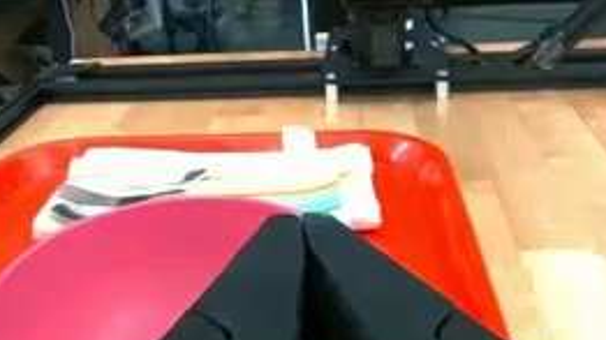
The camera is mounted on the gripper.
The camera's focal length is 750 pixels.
> Depth estimate for pixel (371, 299), please. Give it in centimetres.
8.0 cm
> Tell me which of pixel (565, 313) and pixel (466, 84) sits nearer to the lens.
Pixel (565, 313)
> Which is farther from the spot the photo was taken from, pixel (63, 95) or pixel (364, 294)?
Pixel (63, 95)
> Can you measure pixel (466, 84) to pixel (364, 294), in centimetres?
69.8 cm
